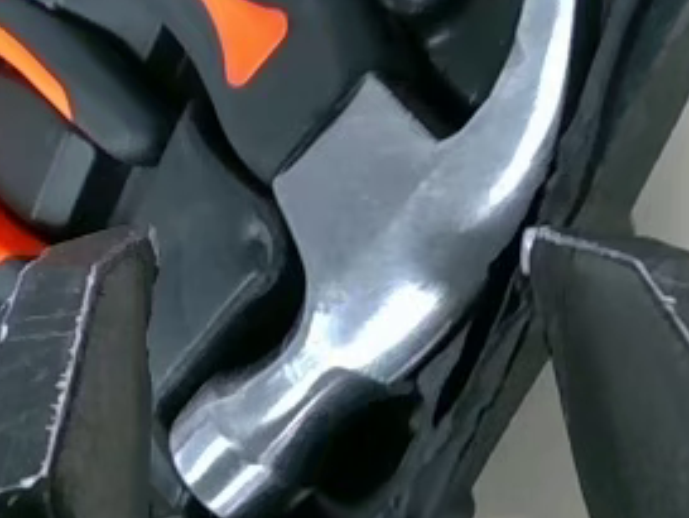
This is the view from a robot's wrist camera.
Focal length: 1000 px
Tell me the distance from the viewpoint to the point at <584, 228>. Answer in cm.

12.3 centimeters

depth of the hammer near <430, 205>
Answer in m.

0.130 meters

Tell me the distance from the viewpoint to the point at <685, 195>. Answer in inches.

5.8 inches

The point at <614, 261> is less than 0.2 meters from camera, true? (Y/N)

Y

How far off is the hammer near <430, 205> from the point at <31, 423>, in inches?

2.9 inches

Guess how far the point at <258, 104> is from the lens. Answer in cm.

15.0 centimeters

